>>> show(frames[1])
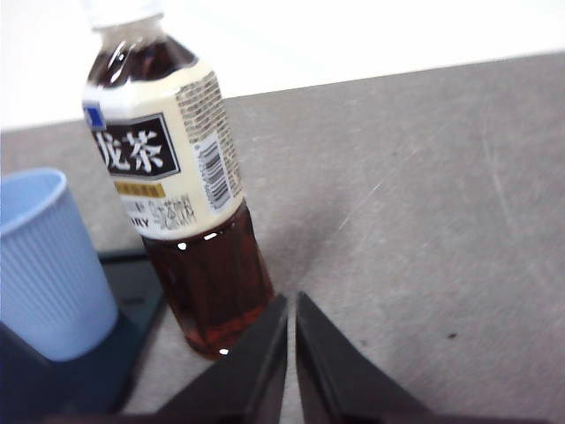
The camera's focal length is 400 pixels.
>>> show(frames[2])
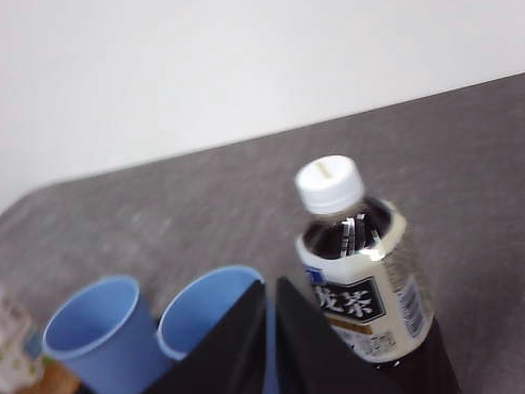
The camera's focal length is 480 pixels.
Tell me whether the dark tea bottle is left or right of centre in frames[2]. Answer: Right.
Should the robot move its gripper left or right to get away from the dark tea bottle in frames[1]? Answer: Right.
